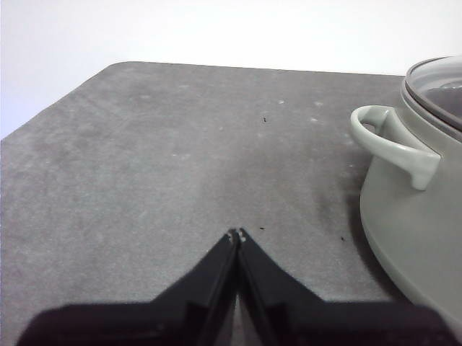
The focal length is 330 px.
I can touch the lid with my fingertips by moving 16.6cm right, 4.8cm up and 17.1cm forward.
